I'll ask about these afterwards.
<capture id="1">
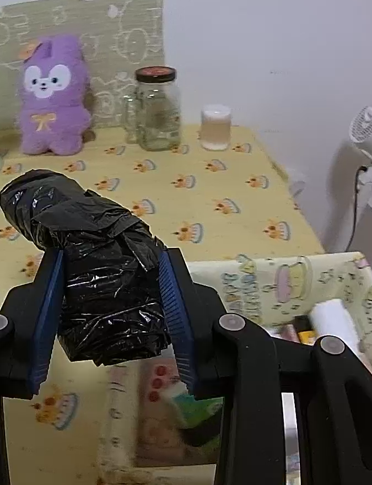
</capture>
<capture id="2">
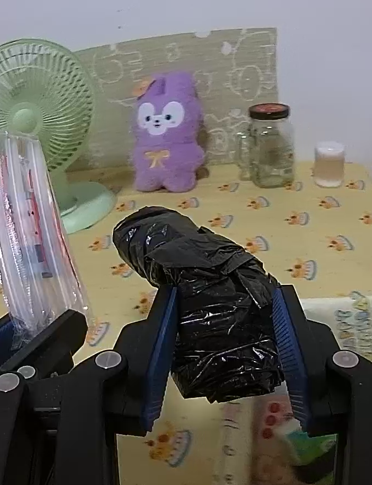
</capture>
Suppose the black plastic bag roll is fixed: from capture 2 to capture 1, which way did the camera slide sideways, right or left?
right
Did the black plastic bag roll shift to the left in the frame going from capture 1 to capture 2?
no
